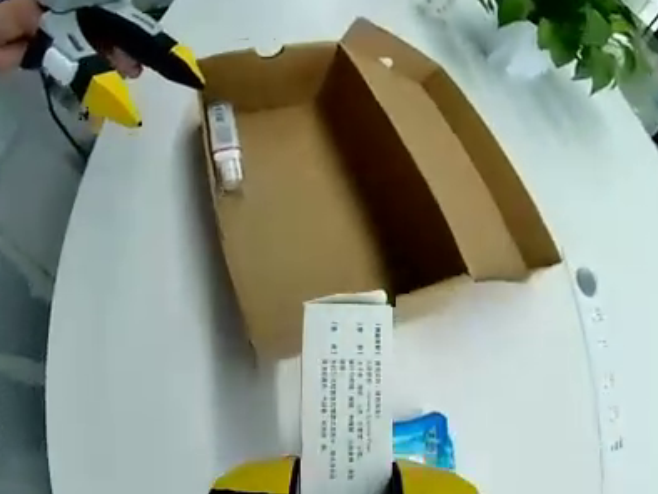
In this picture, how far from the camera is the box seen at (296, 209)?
Close to 336 mm.

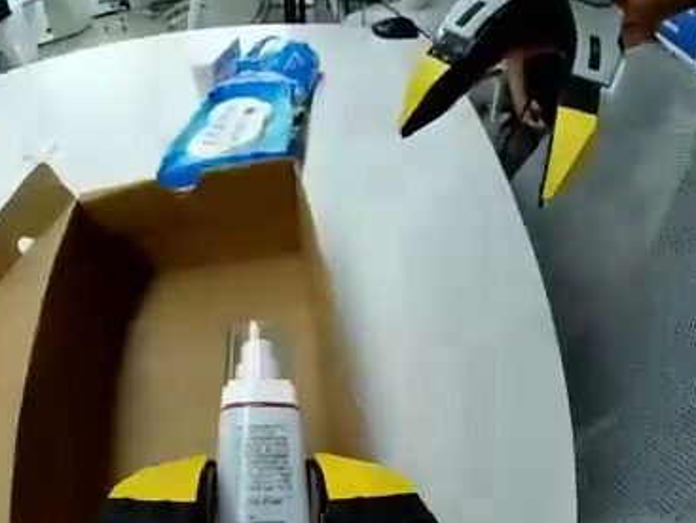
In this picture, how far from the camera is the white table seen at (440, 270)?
Close to 319 mm.

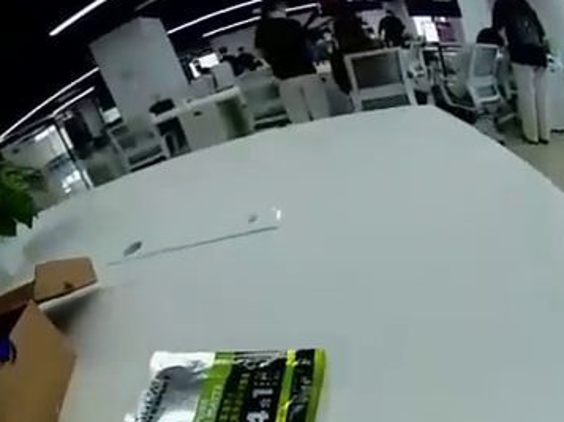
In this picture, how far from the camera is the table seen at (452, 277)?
Close to 285 mm.

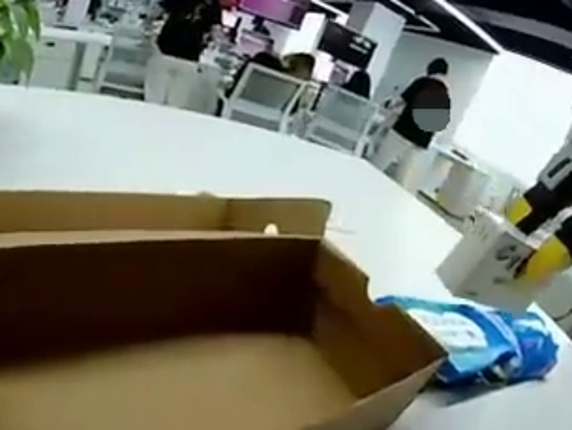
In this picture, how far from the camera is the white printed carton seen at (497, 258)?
Close to 258 mm.

